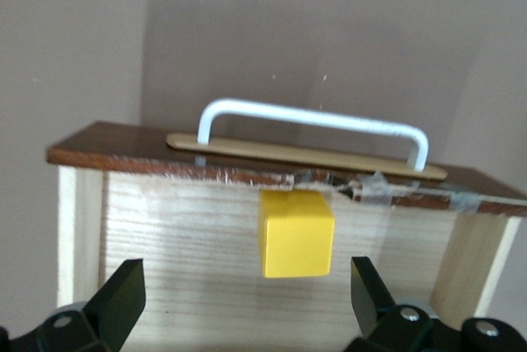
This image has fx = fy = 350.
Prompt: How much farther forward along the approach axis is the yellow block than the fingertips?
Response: about 0.066 meters

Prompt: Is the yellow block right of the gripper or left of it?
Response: right

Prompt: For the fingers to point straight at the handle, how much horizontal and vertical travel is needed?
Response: left by 0.018 meters; up by 0.071 meters

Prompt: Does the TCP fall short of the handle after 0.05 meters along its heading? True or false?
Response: true

